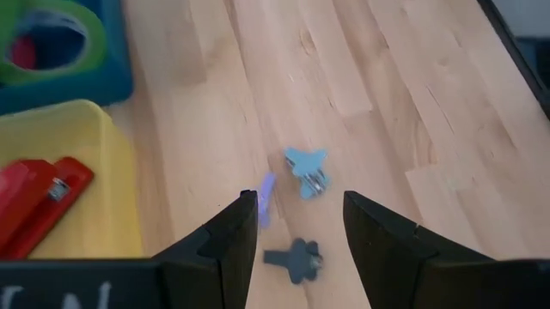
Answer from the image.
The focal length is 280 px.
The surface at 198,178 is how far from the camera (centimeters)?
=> Approximately 29.2 cm.
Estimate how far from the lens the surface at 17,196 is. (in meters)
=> Approximately 0.228 m.
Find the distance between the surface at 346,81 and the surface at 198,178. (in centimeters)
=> Approximately 20.4 cm.
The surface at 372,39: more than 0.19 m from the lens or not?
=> Yes.
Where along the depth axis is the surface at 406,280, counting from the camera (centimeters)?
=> Approximately 6.3 cm.
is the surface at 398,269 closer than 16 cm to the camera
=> Yes.
